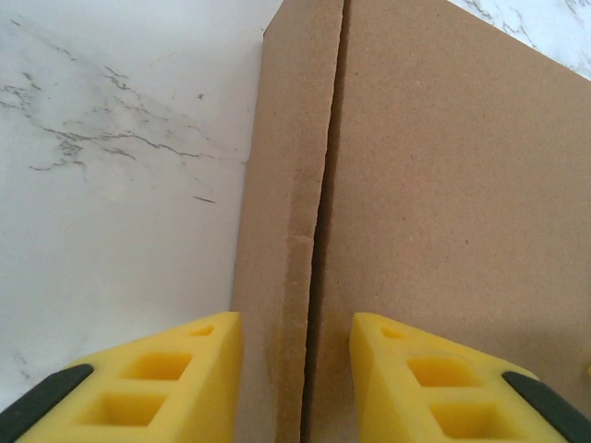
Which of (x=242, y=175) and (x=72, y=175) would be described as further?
(x=242, y=175)

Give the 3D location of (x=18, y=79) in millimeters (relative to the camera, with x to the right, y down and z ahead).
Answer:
(-81, -41, 105)

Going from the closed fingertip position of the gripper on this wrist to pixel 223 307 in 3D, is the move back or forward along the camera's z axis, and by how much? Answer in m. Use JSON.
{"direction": "forward", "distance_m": 0.034}

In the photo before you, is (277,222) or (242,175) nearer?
(277,222)

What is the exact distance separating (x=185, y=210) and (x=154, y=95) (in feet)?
0.132

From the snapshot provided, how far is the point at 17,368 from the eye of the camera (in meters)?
0.102

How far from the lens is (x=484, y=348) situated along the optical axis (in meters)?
0.116

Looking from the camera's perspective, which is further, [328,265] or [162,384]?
[328,265]

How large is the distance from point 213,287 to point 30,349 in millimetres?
56

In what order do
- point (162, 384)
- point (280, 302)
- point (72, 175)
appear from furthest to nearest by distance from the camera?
1. point (72, 175)
2. point (280, 302)
3. point (162, 384)

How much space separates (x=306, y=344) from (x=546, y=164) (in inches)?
4.36

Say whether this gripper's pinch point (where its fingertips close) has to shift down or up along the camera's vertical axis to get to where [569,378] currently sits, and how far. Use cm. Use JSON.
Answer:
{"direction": "down", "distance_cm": 3.1}

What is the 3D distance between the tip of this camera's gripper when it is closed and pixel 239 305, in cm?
2.9

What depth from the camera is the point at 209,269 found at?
0.127 metres

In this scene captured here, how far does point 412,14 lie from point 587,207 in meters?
0.105

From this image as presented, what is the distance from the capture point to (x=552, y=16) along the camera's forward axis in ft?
0.748

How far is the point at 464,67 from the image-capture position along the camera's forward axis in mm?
115

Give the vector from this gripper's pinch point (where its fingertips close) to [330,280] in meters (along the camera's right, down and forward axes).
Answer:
(0.008, -0.014, -0.004)

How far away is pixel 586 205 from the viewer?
14.2 cm

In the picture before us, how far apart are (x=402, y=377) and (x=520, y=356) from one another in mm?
87

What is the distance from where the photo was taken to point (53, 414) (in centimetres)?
5.3

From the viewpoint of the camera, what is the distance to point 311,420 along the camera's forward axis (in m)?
0.088

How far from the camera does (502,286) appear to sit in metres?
0.119

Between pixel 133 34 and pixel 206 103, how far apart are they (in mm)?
32

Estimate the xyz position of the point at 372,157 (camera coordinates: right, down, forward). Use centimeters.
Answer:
(2.1, -1.7, 9.8)

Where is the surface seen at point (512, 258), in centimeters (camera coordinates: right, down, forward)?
(7.4, 1.3, 12.2)

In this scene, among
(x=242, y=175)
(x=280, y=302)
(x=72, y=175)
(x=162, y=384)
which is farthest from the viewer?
(x=242, y=175)
